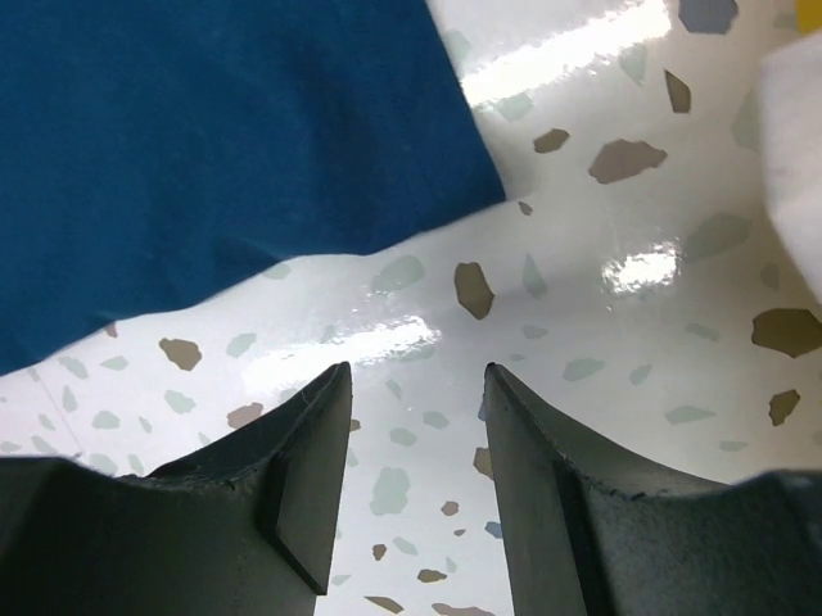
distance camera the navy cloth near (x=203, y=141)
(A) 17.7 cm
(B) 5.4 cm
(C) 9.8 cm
(A)
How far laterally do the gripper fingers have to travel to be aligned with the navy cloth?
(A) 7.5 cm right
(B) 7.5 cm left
(B)
